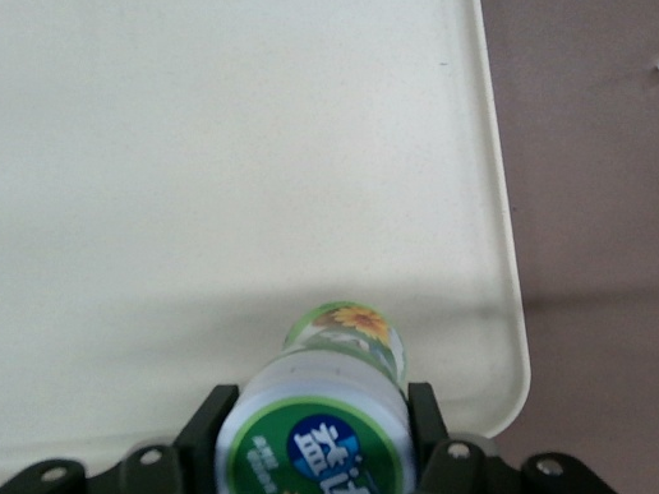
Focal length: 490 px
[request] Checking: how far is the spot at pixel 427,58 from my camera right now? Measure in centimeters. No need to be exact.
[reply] Around 23 cm.
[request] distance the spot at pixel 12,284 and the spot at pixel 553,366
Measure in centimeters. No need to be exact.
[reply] 28 cm
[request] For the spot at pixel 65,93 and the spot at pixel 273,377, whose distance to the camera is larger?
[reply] Farther: the spot at pixel 65,93
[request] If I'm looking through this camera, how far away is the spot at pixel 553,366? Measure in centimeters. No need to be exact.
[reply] Close to 24 cm.
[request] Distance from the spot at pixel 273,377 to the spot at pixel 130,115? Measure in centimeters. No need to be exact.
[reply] Somewhere around 18 cm.
